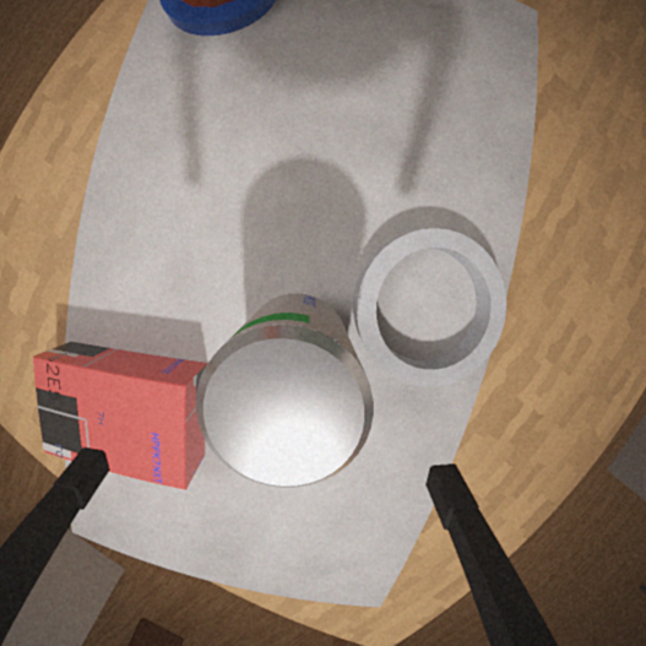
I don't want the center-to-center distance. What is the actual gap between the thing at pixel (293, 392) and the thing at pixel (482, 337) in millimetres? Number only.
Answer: 7
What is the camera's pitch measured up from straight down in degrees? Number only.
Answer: 10
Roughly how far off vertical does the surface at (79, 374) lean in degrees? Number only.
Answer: 89
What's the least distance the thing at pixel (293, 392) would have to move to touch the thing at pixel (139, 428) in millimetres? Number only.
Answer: 30
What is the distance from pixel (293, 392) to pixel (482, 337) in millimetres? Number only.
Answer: 152
